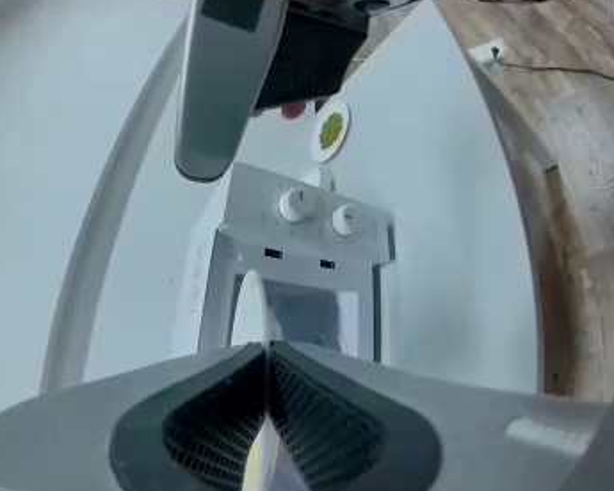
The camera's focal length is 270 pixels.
Give the range difference of the surface at (x=363, y=82) relative to the surface at (x=419, y=392). In inches, please. Round it. Answer in JSON. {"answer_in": 18}
Depth reading at the surface at (x=209, y=271)? In inches, please. Round it. Answer in JSON. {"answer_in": 11}
How far from the camera would you say the surface at (x=125, y=265) is? In inches, please. Round it. Answer in JSON. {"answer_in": 48}
I'd like the distance from the camera to the surface at (x=449, y=379). In inches, please. Round it. Answer in JSON. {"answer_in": 11}
The surface at (x=399, y=166) from the surface at (x=125, y=265), distance? In inches, please. Round it. Answer in JSON. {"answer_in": 54}
